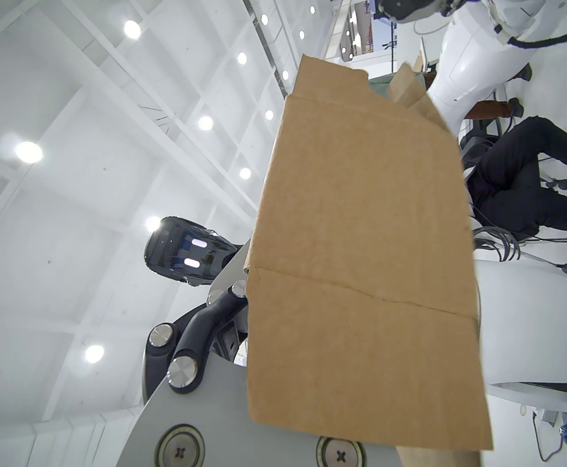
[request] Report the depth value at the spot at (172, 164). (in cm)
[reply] 441.6 centimetres or so.
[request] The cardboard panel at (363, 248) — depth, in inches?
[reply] The cardboard panel at (363, 248) sits about 2.5 inches away.
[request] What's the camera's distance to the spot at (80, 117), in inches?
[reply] Close to 132.0 inches.
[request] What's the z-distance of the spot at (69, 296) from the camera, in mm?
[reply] 3683 millimetres from the camera.
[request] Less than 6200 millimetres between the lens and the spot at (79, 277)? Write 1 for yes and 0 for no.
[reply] 1
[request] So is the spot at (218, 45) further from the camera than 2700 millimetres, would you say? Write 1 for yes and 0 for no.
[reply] 1
